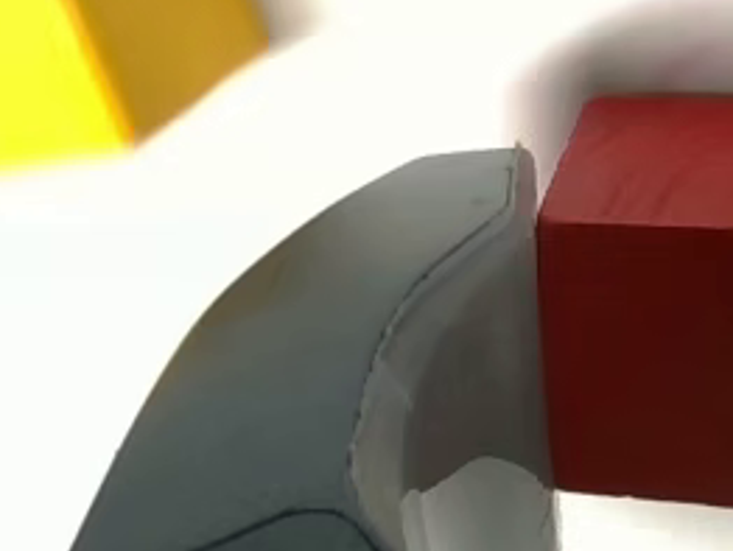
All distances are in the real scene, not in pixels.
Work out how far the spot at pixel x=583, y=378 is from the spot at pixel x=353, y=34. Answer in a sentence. The distance separating the spot at pixel x=583, y=378 and the spot at pixel x=353, y=34 is roughly 0.071 metres.
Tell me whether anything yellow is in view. Yes, there is a yellow block in view.
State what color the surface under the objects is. The surface is white.
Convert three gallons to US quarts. Three US gallons is 12 quarts.
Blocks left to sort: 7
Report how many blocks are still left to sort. 7 blocks
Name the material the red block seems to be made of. Painted wood, it seems.
